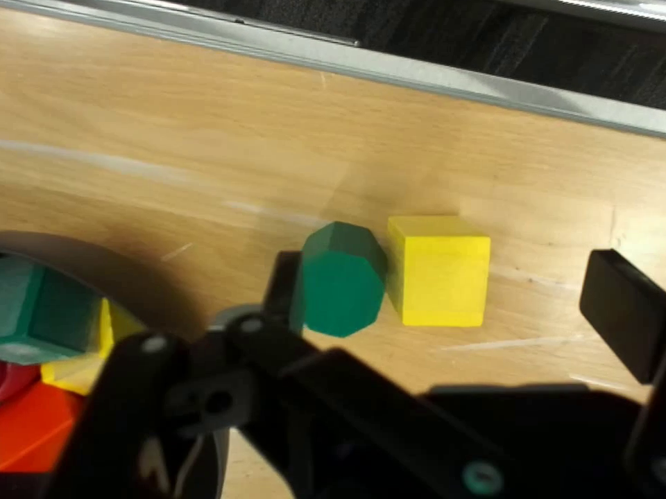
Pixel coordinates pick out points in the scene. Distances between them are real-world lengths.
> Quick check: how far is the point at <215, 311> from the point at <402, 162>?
around 11.6 centimetres
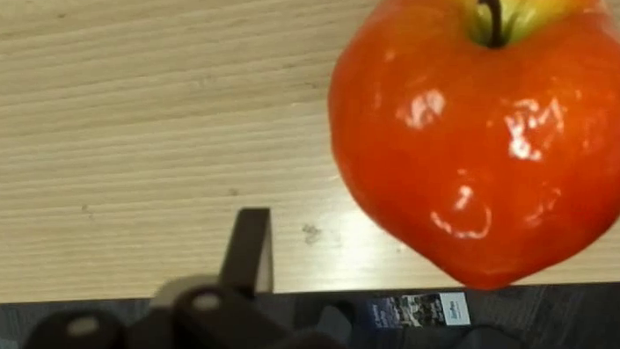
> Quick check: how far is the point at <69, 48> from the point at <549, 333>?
around 124.3 centimetres
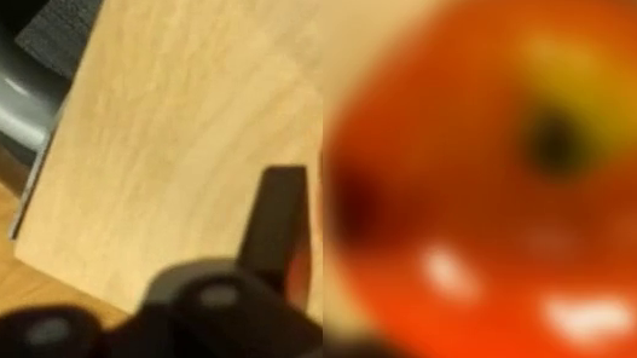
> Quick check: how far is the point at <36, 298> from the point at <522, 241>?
around 53.9 centimetres
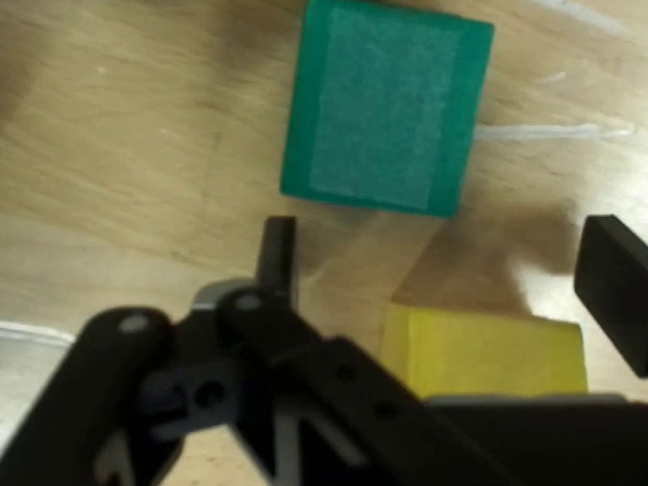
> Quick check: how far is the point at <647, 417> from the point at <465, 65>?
around 7.1 centimetres
